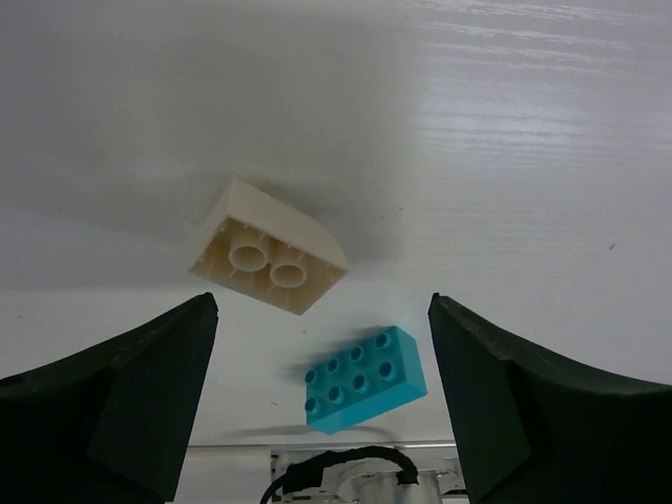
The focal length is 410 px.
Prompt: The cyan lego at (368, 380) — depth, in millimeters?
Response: 197 millimeters

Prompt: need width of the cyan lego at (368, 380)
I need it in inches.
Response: 1.4 inches

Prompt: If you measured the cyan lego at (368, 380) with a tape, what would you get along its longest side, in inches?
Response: 2.5 inches

